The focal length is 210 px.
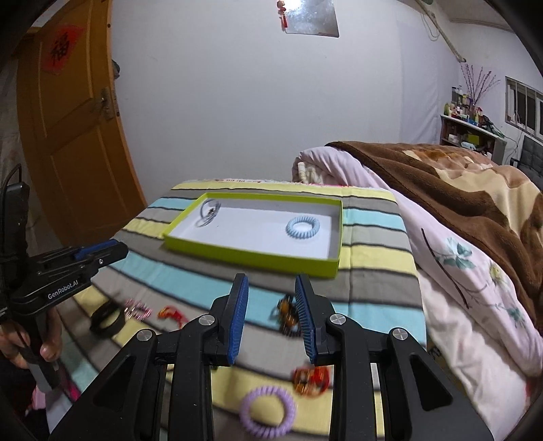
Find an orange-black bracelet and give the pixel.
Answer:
(286, 314)

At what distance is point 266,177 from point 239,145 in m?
0.308

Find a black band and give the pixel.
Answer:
(107, 319)

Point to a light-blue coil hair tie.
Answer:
[303,226]

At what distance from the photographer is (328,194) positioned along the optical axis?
430 mm

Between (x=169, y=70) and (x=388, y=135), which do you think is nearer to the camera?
(x=169, y=70)

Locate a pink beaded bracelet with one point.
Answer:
(137, 309)

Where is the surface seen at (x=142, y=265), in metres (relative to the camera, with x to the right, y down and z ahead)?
(-0.217, 0.064, 0.305)

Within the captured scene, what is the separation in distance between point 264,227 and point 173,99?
1178mm

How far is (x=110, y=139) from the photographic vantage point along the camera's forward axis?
0.772 metres

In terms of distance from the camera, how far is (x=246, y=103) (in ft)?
3.726

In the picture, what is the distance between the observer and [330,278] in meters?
0.254

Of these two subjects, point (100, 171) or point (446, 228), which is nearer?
point (446, 228)

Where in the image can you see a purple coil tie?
(268,409)

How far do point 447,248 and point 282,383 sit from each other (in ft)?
1.271

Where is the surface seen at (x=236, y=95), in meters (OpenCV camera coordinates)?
(-0.204, -0.816, 1.093)

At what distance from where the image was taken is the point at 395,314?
0.193 metres

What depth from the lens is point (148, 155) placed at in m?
1.168

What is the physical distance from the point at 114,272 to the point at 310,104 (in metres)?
1.400

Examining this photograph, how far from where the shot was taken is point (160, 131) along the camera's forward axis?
110.5cm

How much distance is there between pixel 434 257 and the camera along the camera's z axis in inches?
12.59

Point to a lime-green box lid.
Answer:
(251, 256)

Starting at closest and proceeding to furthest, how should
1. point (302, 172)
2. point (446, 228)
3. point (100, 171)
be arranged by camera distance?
1. point (446, 228)
2. point (302, 172)
3. point (100, 171)
